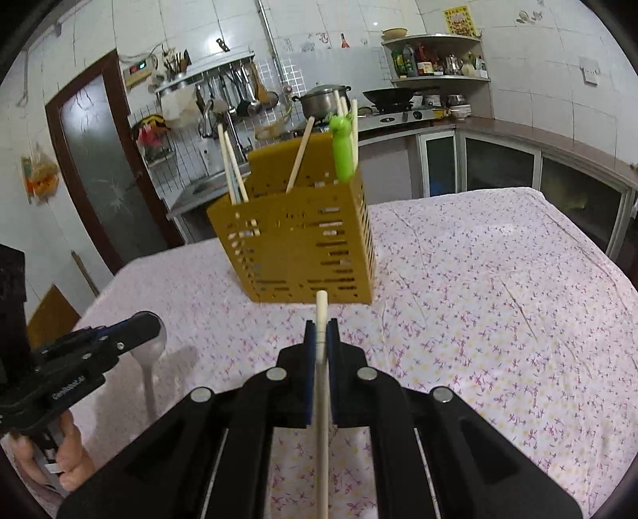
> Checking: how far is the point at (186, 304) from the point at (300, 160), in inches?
10.1 inches.
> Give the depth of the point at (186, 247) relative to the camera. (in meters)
0.504 meters.
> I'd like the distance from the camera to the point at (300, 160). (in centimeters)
24.8 centimeters.
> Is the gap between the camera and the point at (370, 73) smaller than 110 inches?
Yes.
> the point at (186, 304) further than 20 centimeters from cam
Yes.
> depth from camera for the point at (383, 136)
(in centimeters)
98.6 centimeters.
